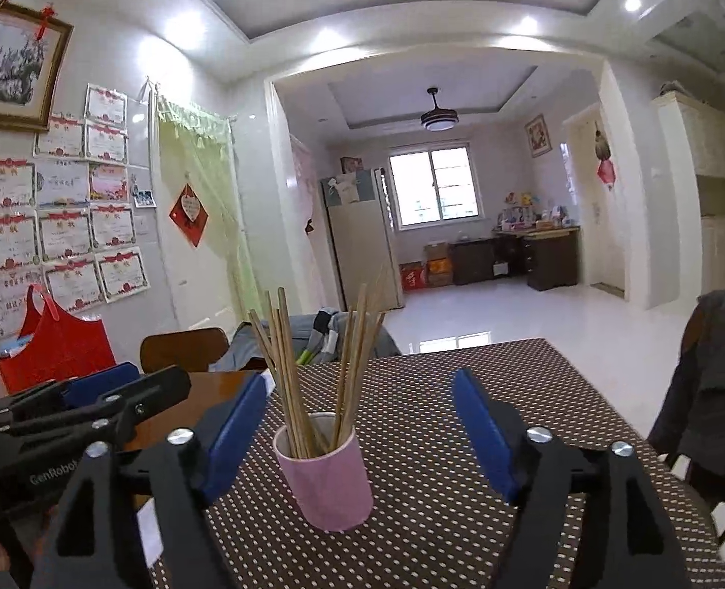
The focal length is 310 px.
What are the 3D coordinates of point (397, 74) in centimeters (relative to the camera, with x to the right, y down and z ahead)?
(38.3, -237.0, 276.2)

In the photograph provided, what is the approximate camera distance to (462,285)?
4369 millimetres

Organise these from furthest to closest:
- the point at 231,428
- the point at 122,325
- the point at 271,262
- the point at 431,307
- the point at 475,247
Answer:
1. the point at 475,247
2. the point at 431,307
3. the point at 271,262
4. the point at 122,325
5. the point at 231,428

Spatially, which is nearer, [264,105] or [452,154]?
[264,105]

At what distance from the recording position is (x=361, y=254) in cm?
372.9

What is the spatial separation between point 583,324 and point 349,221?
2758 mm

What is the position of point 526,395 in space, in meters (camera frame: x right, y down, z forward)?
(0.257, 0.158, 0.426)

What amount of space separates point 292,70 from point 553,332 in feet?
9.720

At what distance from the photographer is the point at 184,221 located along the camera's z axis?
1.655m

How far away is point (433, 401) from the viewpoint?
18.78 inches

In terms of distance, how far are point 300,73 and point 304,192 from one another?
3.658 ft

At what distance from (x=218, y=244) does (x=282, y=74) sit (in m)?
1.446

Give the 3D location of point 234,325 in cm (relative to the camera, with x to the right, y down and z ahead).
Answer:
(-91.7, 22.4, 210.8)

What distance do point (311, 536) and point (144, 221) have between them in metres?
1.494

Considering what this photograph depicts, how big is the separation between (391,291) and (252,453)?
11.277ft

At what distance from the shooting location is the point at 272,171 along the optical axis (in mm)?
2157

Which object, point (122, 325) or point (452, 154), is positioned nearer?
point (122, 325)

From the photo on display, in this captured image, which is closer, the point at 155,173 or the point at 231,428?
the point at 231,428

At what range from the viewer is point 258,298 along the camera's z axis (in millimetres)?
2257

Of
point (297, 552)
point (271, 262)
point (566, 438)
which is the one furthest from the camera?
point (271, 262)

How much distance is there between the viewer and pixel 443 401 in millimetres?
474

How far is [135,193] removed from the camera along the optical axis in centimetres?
113.4

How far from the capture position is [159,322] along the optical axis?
4.097 ft
